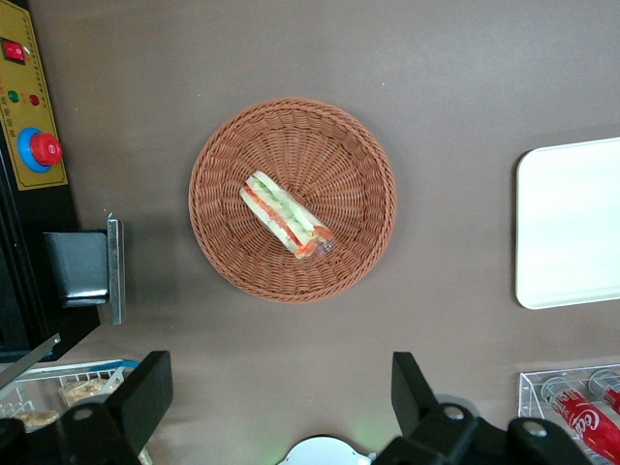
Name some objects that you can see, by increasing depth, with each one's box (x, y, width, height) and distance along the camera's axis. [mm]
- wrapped sandwich: [239, 170, 95, 89], 480 mm
- black and yellow machine: [0, 0, 100, 362], 491 mm
- round brown wicker basket: [189, 98, 207, 205], 548 mm
- red soda bottle: [541, 377, 79, 88], 563 mm
- white rectangular tray: [515, 138, 105, 171], 586 mm
- packaged bread: [60, 378, 60, 29], 633 mm
- white wire basket: [0, 359, 152, 106], 669 mm
- white wire basket: [518, 364, 102, 101], 682 mm

